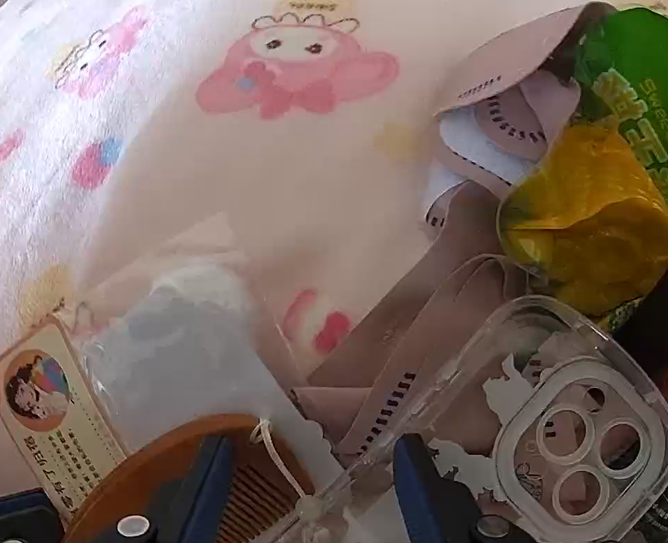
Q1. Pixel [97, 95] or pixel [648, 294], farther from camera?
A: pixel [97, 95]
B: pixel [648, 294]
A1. A

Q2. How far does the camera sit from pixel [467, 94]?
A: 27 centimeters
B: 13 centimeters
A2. B

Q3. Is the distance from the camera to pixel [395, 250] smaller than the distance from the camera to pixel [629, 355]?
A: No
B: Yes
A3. A

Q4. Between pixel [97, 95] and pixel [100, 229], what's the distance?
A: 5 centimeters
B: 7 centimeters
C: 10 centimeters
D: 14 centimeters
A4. C

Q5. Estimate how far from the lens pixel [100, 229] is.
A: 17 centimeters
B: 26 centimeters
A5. A

